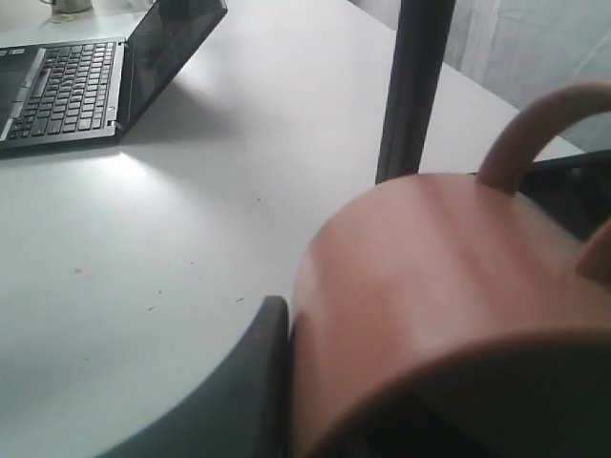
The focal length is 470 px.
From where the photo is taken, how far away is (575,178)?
0.26m

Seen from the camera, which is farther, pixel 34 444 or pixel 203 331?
pixel 203 331

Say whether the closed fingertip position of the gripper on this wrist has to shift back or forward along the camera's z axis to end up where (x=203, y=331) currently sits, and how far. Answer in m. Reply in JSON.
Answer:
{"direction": "forward", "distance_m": 0.269}

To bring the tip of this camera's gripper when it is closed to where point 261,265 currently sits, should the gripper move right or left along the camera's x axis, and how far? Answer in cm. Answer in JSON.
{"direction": "left", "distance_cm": 4.0}

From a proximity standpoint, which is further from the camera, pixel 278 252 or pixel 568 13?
pixel 568 13

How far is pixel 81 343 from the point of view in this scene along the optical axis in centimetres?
38.1

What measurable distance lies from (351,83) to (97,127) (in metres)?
0.36

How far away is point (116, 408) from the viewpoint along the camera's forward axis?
0.34m

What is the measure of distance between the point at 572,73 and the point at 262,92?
0.48 m

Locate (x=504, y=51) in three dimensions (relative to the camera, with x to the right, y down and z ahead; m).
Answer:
(0.362, -0.286, 0.859)

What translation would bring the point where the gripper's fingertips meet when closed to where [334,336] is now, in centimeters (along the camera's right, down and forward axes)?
(0.6, -0.9, -3.5)

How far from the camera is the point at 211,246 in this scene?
0.46 m

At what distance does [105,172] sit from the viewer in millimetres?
551

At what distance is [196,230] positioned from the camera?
0.48 metres

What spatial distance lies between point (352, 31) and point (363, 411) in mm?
875

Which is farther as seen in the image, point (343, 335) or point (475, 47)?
point (475, 47)

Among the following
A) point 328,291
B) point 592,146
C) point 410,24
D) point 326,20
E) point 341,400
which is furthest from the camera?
point 326,20

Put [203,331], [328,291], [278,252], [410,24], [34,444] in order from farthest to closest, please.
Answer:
[278,252] > [203,331] > [34,444] > [410,24] > [328,291]

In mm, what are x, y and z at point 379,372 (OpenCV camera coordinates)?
(11, 25, 72)

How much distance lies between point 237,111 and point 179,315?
341 mm

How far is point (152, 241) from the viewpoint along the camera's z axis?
18.35 inches

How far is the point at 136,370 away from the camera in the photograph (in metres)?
0.36

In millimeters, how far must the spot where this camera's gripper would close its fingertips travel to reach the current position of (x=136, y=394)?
281

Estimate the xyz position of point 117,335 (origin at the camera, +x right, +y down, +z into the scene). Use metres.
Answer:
(-0.152, 0.103, 0.387)

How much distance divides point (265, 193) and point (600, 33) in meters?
0.55

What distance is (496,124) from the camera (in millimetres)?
628

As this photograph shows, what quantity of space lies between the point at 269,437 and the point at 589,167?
269 millimetres
